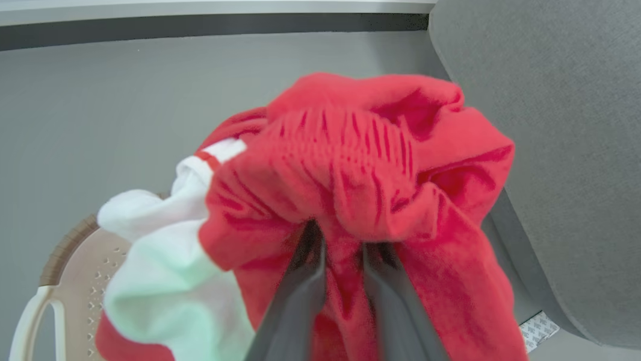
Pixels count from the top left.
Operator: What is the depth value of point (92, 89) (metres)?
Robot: 0.445 m
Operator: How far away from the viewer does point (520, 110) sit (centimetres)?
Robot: 35.4 cm
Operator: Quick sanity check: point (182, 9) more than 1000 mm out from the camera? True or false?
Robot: false
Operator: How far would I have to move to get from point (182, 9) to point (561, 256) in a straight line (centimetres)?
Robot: 63.4 cm
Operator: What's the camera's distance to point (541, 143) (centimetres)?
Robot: 33.5 cm
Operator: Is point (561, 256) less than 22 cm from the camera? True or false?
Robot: false
